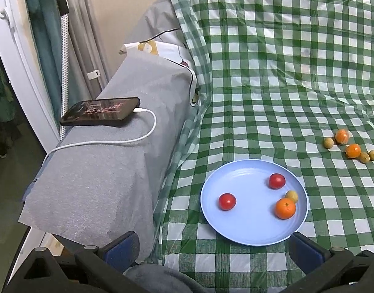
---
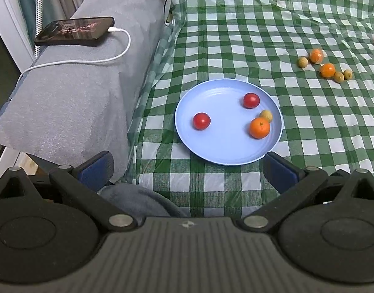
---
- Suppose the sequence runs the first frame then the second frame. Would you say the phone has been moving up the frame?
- yes
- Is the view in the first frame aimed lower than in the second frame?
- no
